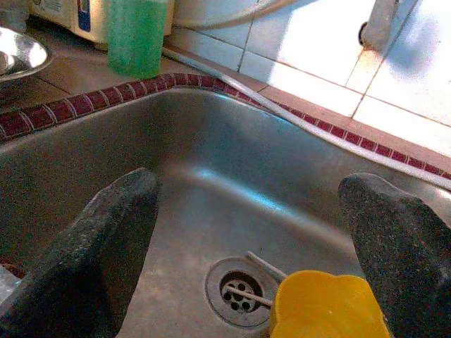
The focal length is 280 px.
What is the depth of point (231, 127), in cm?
39.5
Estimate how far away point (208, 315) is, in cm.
28.4
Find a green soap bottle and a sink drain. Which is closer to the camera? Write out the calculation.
Green soap bottle: at (137, 21), depth ~ 29.5 cm
Sink drain: at (238, 274), depth ~ 33.3 cm
Depths: 29.5 < 33.3
Answer: green soap bottle
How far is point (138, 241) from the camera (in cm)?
7.8
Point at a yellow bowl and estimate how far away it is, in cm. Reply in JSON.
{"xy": [340, 317], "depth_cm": 26.7}
